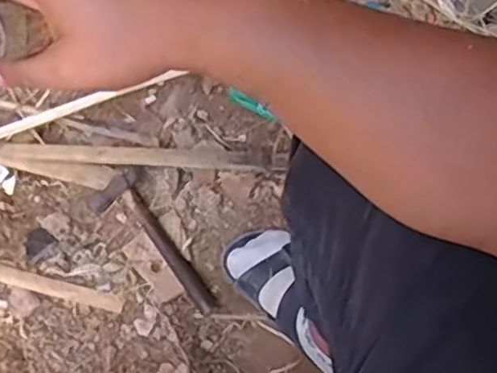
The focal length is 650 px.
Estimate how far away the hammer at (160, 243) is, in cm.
81.7
